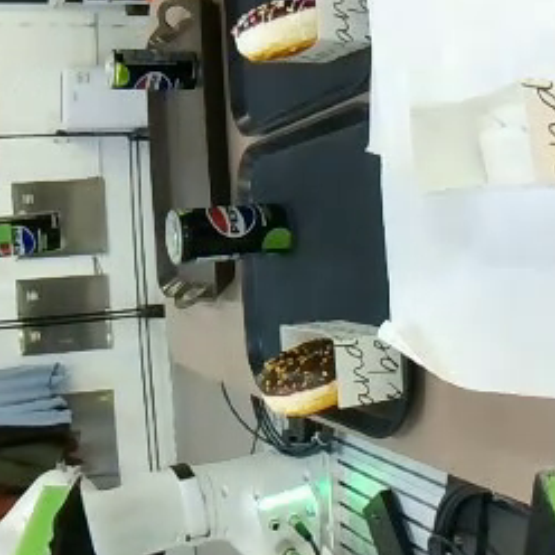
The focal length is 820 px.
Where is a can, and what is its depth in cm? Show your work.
Location: (202, 233)
Opposite edges: (165, 236), (288, 229)
Apparent size = √((288 - 165)² + (236 - 229)²) = 123 px
Actual size ≈ 10.8 cm
Distance = focal length · actual size / apparent size = 820 · 10.8 / 123 = 72.0 cm
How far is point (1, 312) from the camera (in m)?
3.152
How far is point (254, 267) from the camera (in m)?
0.803
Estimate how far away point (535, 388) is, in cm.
41.9
